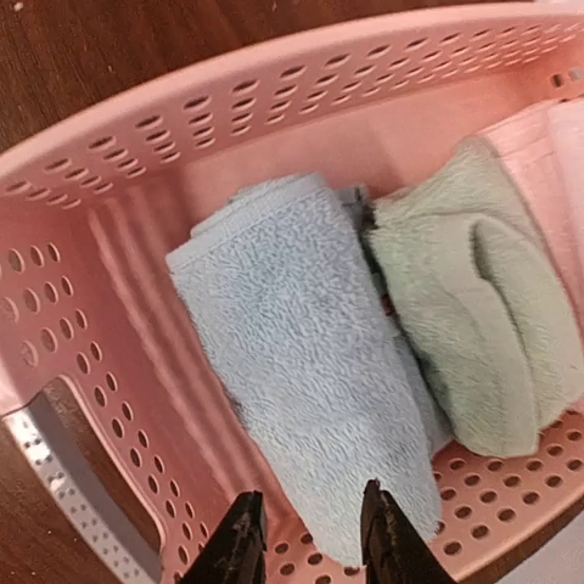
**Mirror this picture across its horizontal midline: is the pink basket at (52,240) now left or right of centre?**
left

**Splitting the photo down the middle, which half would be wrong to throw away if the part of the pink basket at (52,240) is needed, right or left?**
left

